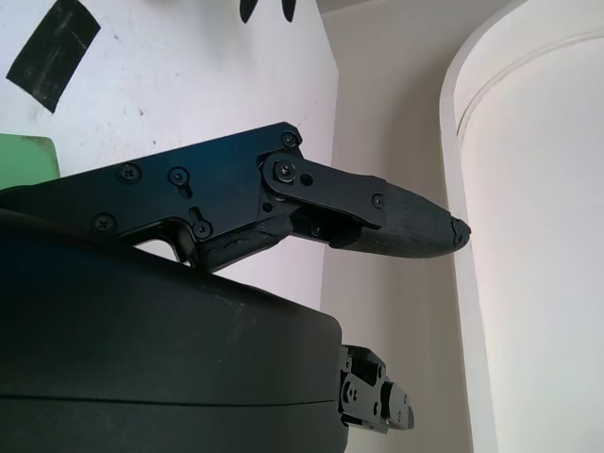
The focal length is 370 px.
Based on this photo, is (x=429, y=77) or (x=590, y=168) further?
(x=429, y=77)

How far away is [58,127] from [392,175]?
77.2cm

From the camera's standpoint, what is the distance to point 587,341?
0.683 m

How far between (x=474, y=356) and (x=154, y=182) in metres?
0.699

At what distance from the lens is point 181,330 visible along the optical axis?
6.1 centimetres

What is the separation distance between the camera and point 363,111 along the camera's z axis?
100.7cm

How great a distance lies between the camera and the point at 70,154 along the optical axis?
9.48 inches

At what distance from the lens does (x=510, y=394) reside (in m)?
0.694

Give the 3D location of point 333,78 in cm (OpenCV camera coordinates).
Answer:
(6.5, -40.8, 101.7)

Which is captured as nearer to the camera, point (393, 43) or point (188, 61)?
point (188, 61)

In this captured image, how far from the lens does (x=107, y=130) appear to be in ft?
0.885

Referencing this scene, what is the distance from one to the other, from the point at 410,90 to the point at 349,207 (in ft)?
3.329

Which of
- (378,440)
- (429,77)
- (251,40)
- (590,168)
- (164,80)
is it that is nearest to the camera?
(164,80)

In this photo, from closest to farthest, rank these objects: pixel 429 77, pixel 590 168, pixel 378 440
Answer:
pixel 378 440, pixel 590 168, pixel 429 77

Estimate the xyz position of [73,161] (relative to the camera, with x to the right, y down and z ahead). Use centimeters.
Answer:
(-15.6, -4.3, 24.2)

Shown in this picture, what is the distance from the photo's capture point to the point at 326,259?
2.735 feet

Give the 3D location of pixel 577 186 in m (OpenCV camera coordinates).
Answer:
(0.579, -0.089, 0.797)

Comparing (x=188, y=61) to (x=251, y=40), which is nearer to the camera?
(x=188, y=61)

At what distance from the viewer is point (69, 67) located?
0.243 m

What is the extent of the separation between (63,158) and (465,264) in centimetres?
67.0

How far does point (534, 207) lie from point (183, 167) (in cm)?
89.9

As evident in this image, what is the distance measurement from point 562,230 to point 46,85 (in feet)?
2.913

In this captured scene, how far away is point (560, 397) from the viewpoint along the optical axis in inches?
26.19
